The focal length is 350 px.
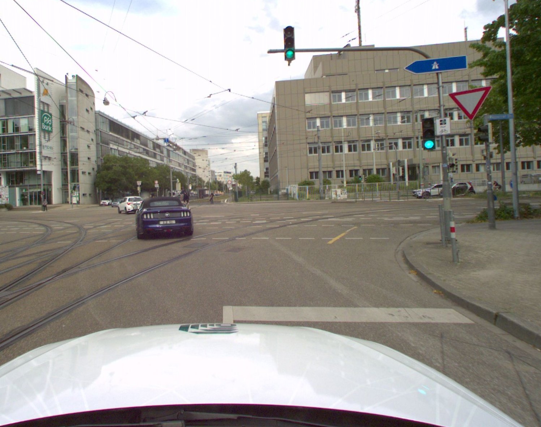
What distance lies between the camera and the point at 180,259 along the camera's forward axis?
24.7 feet

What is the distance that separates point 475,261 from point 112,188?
234 ft

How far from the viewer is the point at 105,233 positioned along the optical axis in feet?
42.9

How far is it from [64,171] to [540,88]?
229 ft

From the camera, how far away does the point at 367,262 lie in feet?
25.3

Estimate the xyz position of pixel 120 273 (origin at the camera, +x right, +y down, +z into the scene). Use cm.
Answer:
(-278, 111, 615)

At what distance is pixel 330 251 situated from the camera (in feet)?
29.3

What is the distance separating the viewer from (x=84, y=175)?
62.7 m

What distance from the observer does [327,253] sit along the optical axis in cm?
854

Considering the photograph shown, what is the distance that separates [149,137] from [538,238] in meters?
23.8

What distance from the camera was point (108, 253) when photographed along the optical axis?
321 inches

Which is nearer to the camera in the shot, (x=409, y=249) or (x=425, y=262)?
(x=425, y=262)

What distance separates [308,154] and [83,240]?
58.6 m

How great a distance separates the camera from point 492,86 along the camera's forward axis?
29.9ft

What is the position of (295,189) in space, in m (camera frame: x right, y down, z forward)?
(3.09, -3.47, 51.39)

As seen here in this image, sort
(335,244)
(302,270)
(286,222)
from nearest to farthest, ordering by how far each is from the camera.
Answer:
(302,270)
(335,244)
(286,222)

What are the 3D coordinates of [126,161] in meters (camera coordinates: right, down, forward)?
(-30.32, -10.84, 68.87)

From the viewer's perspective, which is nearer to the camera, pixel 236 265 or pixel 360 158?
pixel 236 265

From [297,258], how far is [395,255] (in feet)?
7.30

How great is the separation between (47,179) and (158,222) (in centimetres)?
6186

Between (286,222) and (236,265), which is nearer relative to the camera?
(236,265)

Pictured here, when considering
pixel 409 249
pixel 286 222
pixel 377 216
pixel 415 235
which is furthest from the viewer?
pixel 377 216

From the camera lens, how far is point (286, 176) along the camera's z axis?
219 ft
